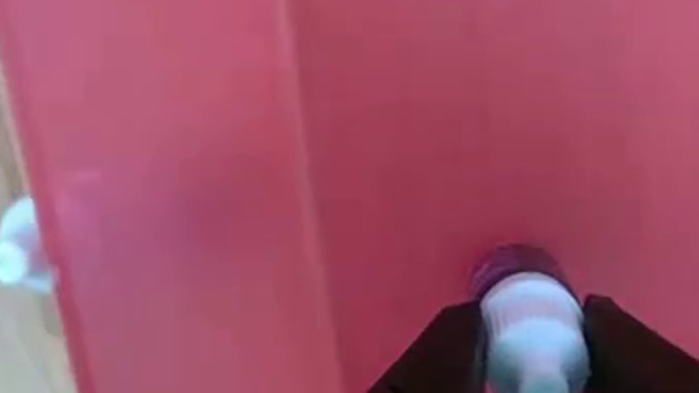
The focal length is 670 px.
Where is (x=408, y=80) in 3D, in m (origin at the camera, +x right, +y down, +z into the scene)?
(0.011, -0.021, 0.122)

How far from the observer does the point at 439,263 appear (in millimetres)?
127

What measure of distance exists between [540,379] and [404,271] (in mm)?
49

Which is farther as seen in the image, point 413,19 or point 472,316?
point 413,19

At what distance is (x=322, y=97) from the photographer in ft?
0.41

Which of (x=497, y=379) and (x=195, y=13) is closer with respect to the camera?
(x=497, y=379)

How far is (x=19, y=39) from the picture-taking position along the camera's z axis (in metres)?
0.13

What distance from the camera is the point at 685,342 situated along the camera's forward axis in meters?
0.12

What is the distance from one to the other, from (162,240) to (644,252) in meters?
0.09

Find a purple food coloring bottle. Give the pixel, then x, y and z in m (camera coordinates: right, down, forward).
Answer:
(523,330), at (0.023, 0.018, 0.085)

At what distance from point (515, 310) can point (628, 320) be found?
1.7 centimetres

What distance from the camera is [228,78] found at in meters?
0.13

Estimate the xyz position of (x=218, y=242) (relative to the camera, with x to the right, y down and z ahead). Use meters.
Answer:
(-0.024, 0.009, 0.132)

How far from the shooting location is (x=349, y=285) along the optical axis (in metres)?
0.13

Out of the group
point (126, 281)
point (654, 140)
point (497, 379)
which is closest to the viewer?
point (497, 379)

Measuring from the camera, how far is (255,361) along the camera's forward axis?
136 mm

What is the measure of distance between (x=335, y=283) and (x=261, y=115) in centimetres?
3.5

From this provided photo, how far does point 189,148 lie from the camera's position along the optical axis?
13.0cm
